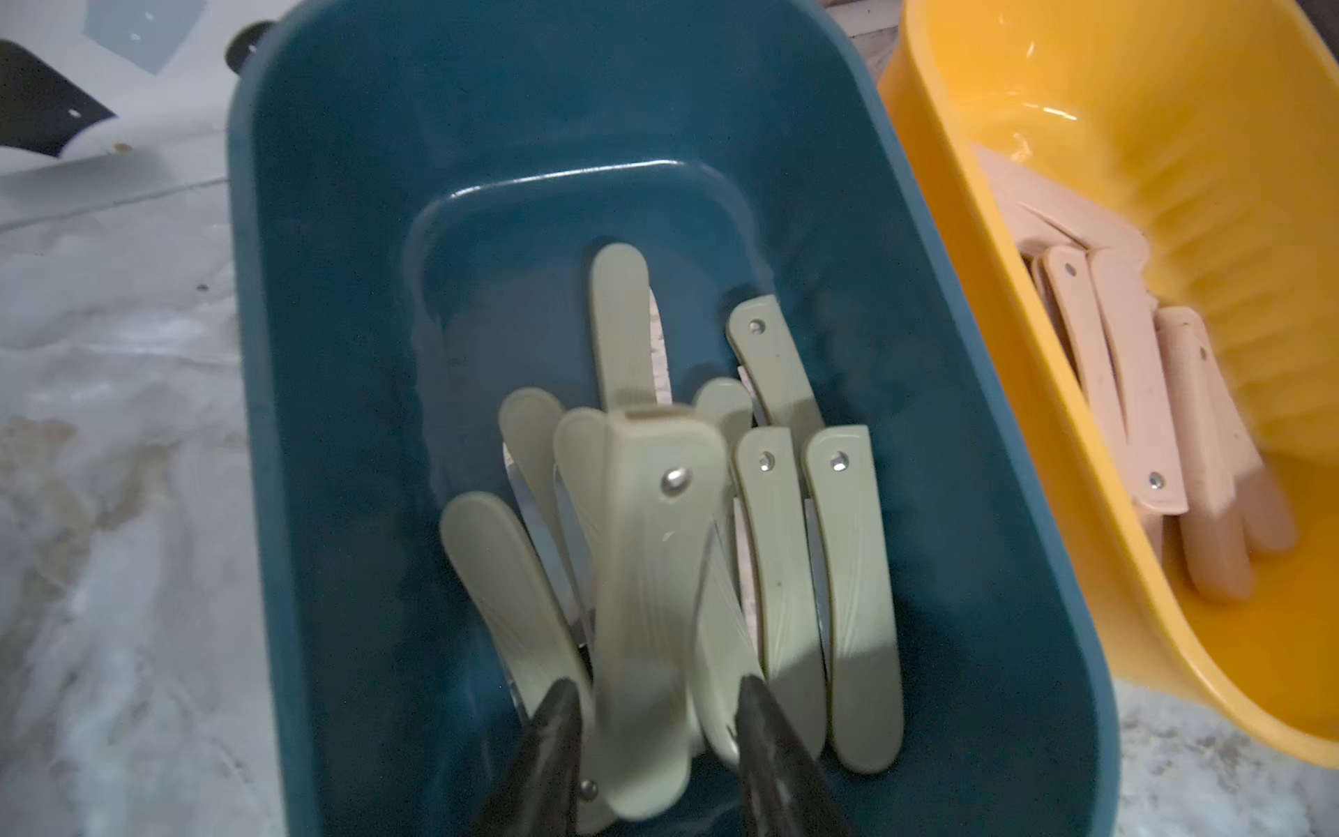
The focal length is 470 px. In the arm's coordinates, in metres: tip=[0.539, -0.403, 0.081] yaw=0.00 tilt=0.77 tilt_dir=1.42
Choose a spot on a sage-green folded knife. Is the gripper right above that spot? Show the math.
Sage-green folded knife: at (653, 566)
Going straight down, the gripper lands at: (654, 688)
Gap right in the image ≈ -0.001 m
Gap up in the image ≈ 0.025 m
Image right, in the arm's axes = (cos(yaw), sin(yaw)) = (cos(0.00), sin(0.00)) = (1.000, 0.000)
Image up, in the arm's axes = (-sin(yaw), cos(yaw)) = (0.000, 1.000)
Move = gap right × image right + gap up × image up = -0.001 × (1.000, 0.000) + 0.025 × (0.000, 1.000) = (-0.001, 0.025) m
New position = tip + move = (0.539, -0.403) + (-0.001, 0.025) = (0.538, -0.378) m
Length of the move = √((-0.001)² + 0.025²) = 0.025 m
Lined up (within 0.02 m)? 0.025 ≥ 0.02, so no
